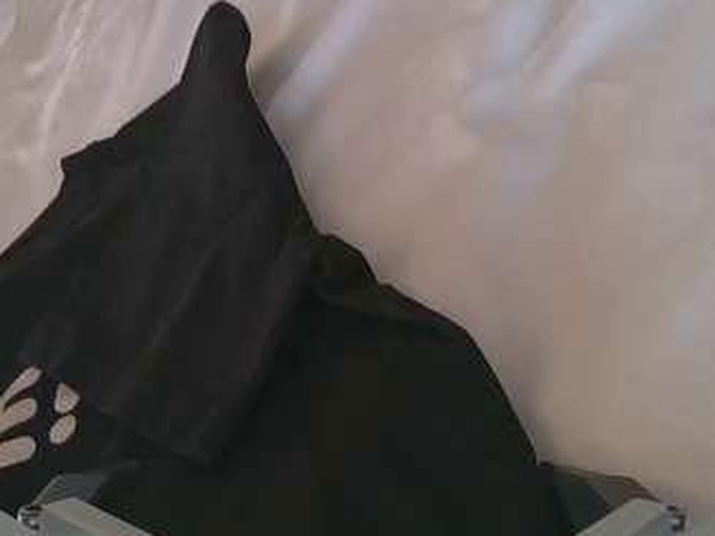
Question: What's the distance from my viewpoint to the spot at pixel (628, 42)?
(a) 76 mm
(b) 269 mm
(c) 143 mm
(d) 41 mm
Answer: b

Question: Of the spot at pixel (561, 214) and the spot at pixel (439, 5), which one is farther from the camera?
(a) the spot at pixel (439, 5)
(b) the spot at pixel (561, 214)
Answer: a

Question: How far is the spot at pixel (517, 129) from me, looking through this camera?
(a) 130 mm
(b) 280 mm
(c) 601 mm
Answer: b

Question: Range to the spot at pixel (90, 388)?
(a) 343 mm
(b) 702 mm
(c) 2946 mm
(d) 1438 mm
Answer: a

